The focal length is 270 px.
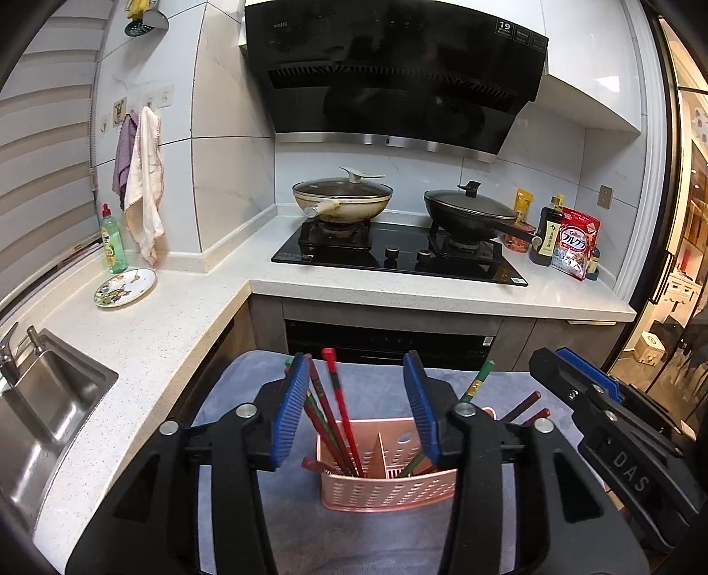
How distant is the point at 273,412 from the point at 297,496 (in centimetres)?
29.9

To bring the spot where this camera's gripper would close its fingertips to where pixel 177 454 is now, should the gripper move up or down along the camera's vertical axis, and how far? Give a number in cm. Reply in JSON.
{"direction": "down", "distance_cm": 1.8}

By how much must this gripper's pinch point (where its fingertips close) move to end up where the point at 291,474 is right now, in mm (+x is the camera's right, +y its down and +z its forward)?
(-85, 220, 169)

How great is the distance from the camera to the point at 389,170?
104.2 centimetres

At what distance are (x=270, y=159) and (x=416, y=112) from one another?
0.611 m

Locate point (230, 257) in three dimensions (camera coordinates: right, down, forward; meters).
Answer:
(-0.369, -0.089, 0.748)

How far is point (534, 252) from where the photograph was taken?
2.896 feet

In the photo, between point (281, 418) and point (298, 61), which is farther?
point (298, 61)

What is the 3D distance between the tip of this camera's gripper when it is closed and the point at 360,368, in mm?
382

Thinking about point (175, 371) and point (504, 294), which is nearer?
point (175, 371)

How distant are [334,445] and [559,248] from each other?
1.060 meters

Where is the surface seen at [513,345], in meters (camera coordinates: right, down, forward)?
(0.477, 0.175, 0.705)

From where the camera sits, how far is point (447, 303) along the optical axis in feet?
2.079

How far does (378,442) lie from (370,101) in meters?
0.972

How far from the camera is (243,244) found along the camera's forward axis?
0.840 metres

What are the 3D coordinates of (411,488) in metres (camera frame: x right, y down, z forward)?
(0.057, 0.203, 0.214)

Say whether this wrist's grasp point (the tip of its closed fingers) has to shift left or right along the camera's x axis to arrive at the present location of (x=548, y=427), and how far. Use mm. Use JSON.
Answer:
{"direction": "right", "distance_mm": 64}

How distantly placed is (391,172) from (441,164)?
8.43 inches

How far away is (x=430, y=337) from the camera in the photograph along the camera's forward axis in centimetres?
71.0

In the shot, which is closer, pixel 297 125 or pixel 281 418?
pixel 281 418

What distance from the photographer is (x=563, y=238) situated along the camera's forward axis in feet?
2.678

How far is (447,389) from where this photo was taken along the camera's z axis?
90 millimetres

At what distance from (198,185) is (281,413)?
0.672m

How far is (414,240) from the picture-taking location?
93.2cm

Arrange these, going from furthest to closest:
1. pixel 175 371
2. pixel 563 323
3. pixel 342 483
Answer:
pixel 563 323 → pixel 175 371 → pixel 342 483

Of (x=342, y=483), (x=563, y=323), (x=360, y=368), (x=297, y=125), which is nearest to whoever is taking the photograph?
(x=342, y=483)

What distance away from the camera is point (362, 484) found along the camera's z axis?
19.8cm
